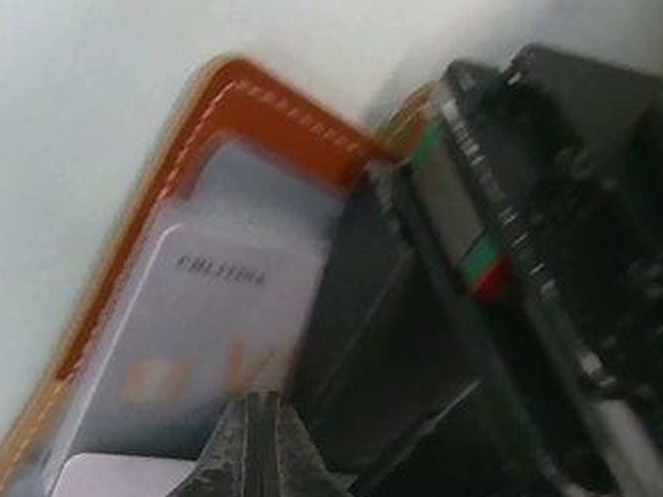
deeper of point (86,264) and point (498,360) - Point (86,264)
distance camera to point (370,130) - 0.16 meters
point (86,264) to point (370,130) dist - 0.06 meters
